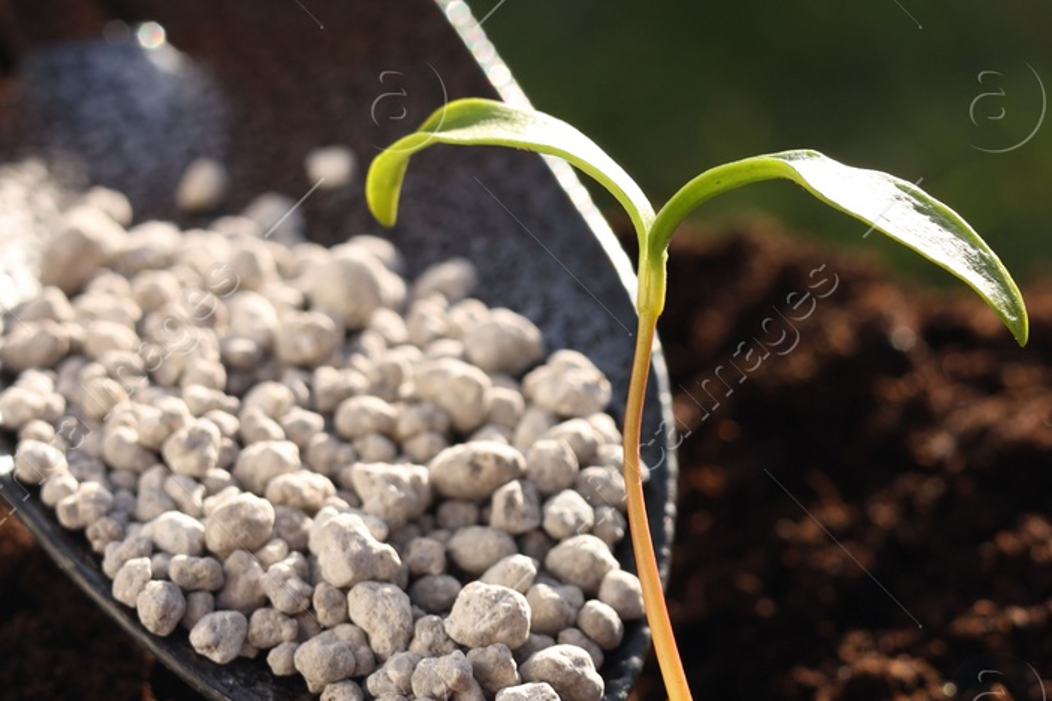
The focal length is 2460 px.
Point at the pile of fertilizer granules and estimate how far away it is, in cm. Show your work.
Position in the image: (331, 474)
Opposite edges: (44, 277), (608, 650)
Size in pixels = √((608 - 44)² + (650 - 277)²) = 676 px
True size ≈ 5.8 cm
Depth = focal length · true size / size in pixels = 2460 · 5.8 / 676 = 21.1 cm
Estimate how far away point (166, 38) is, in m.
0.264
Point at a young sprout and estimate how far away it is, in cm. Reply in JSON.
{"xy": [651, 241], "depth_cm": 17.3}
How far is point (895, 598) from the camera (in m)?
0.236
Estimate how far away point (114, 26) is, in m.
0.264
